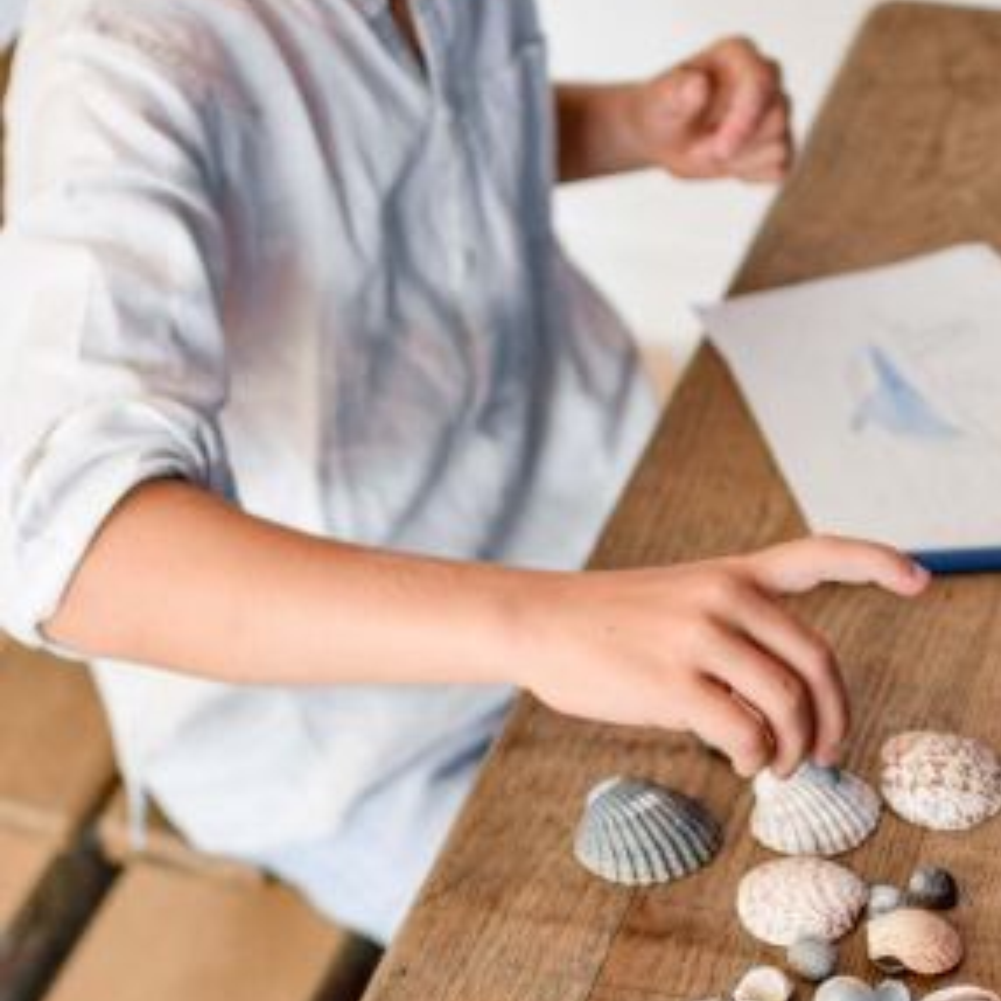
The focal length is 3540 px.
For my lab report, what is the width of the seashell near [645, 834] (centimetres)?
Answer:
4.9 centimetres
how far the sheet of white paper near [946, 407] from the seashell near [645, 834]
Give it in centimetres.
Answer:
30.6 centimetres
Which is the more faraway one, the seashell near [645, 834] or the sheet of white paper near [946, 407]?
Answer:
The sheet of white paper
